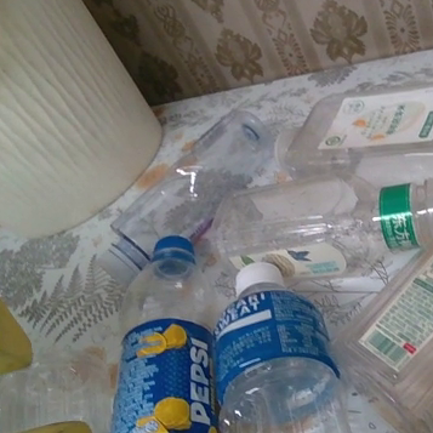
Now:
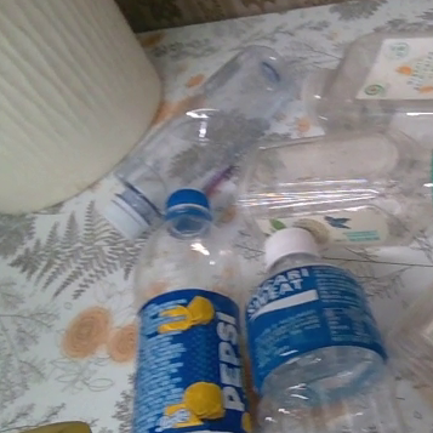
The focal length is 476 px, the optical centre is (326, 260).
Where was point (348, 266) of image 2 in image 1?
[315, 296]
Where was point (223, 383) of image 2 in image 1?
[192, 399]
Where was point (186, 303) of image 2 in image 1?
[162, 330]
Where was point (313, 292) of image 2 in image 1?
[268, 312]
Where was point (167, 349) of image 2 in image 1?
[143, 370]
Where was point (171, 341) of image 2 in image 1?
[146, 363]
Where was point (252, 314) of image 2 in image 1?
[218, 335]
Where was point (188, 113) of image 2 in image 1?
[177, 170]
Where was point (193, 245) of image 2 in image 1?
[175, 283]
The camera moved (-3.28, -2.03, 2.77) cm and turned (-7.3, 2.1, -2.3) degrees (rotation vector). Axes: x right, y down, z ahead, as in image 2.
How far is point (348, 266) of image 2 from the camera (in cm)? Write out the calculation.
In image 1: (315, 296)
Lens distortion: small
With the camera's turn undone = (315, 296) rotated by (7.3, -2.1, 2.3) degrees = (297, 234)
Disparity in x = 297 - 348 = -51 px
Pixels from centre = 297 - 326 = -29 px
Depth = (focal length × move right - pixels from centre × move ahead) / disparity = (476 × (-3.28) - (-29) × 2.77) / (-51) = (-1561.28 - (-80.33)) / (-51) = -1480.95 / (-51) = 29.0 cm
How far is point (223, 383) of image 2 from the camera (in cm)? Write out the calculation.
In image 1: (192, 399)
Lens distortion: small
With the camera's turn undone = (192, 399) rotated by (7.3, -2.1, 2.3) degrees = (173, 331)
Disparity in y = 331 - 383 = -52 px
Pixels from centre = 331 - 260 = 71 px
Depth = (focal length × move down - pixels from centre × move ahead) / disparity = (476 × (-2.03) - 71 × 2.77) / (-52) = (-966.28 - 196.67) / (-52) = -1162.95 / (-52) = 22.4 cm
